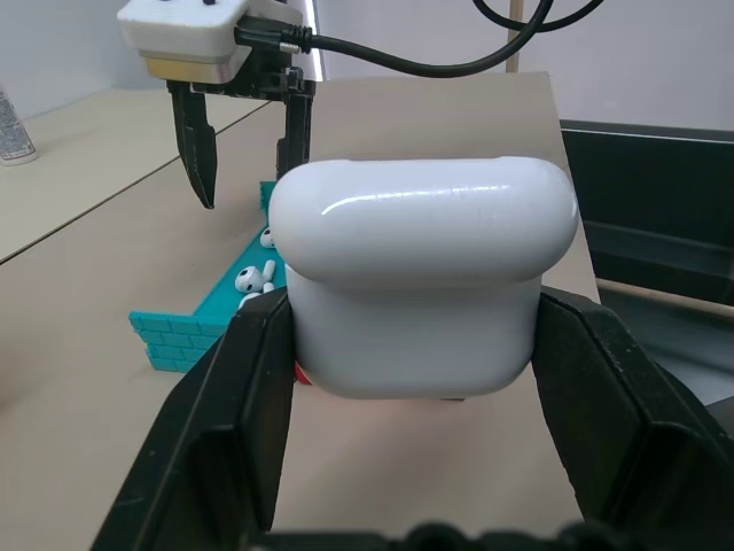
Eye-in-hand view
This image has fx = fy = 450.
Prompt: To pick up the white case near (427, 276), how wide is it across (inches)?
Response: roughly 1.8 in

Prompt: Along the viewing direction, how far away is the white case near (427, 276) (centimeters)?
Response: roughly 7.2 cm

